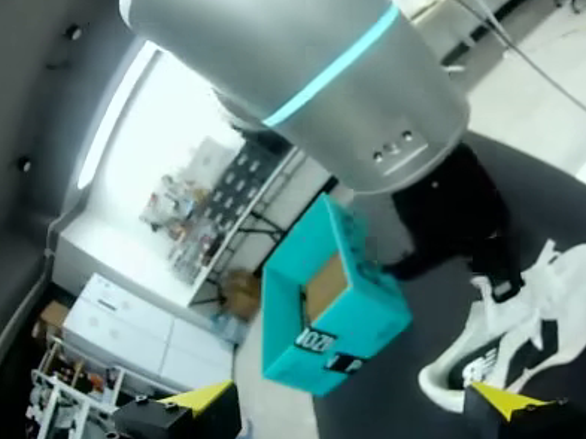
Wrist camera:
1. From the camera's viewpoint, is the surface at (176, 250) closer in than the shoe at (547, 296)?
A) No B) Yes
A
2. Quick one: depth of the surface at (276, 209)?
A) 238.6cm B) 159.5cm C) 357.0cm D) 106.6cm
C
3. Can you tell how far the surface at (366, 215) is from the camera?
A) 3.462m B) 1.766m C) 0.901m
C
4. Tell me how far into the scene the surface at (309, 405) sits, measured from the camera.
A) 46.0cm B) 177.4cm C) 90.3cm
B
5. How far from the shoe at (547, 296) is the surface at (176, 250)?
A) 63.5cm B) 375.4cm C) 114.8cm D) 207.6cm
B
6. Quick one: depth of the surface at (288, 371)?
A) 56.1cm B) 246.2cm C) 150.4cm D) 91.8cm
A
